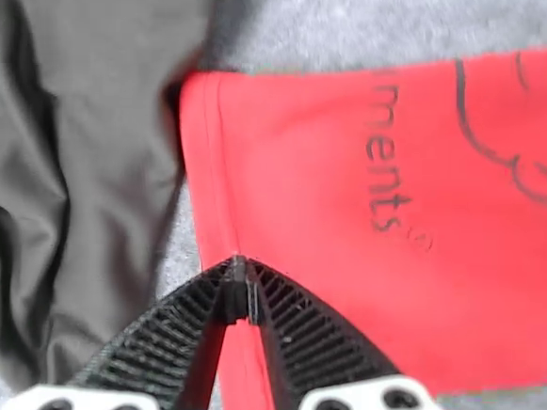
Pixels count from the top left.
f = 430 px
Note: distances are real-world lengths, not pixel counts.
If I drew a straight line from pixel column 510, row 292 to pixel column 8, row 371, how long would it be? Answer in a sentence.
They're about 20.6 centimeters apart.
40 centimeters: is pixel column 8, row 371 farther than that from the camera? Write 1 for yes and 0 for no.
0
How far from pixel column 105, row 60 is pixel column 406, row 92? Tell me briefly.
Around 12.0 centimeters.
